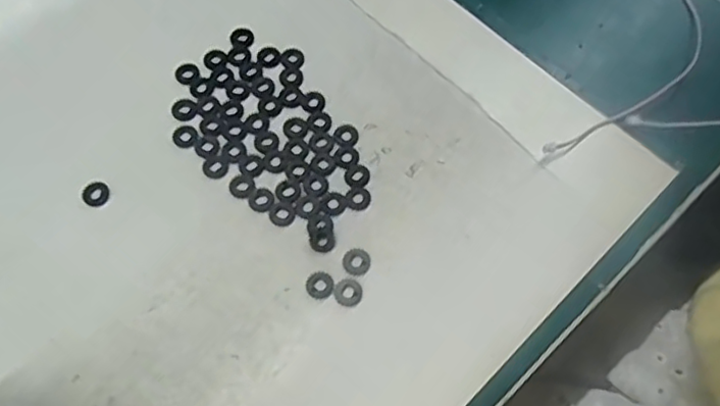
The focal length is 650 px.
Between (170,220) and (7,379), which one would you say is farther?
(170,220)

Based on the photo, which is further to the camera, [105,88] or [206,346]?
[105,88]

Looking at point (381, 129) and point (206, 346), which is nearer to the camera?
point (206, 346)

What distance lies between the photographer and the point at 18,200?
0.27 m

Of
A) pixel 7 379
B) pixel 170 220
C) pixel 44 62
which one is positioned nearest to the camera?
pixel 7 379

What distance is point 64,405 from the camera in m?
0.23

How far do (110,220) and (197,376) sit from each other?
0.243ft

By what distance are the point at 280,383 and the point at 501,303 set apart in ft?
0.29

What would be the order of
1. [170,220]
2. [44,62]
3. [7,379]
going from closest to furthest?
1. [7,379]
2. [170,220]
3. [44,62]

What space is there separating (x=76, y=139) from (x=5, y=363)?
0.10 m

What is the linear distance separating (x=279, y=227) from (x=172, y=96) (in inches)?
3.11

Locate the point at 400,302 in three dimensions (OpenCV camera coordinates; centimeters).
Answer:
(1.5, 3.8, 25.0)

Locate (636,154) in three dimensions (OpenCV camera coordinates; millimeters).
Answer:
(118, -21, 279)

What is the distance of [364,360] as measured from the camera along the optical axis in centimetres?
24.2

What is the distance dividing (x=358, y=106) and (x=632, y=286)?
219mm

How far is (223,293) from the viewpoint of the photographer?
25.3 cm

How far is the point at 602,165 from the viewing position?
0.28 metres

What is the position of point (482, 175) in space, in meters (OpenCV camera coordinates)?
(0.051, -0.011, 0.273)

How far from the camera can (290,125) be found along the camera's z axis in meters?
0.28

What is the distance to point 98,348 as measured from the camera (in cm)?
24.4

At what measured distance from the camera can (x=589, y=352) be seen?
36.3 centimetres

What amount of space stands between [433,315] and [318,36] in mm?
138

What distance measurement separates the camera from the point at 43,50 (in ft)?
0.97
